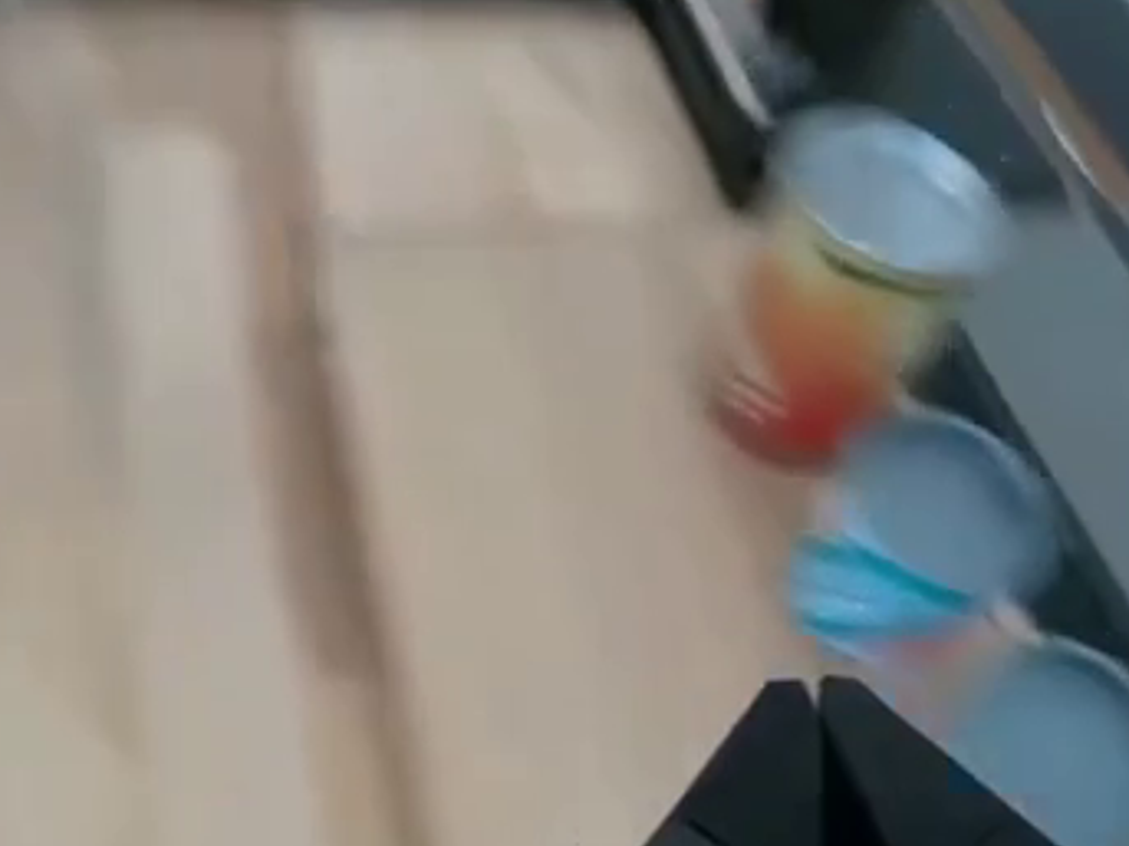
The object referred to as the orange can is roughly 11.2 cm long.
The distance from the camera to the orange can is 31.6 cm.
The breadth of the orange can is about 6.6 cm.
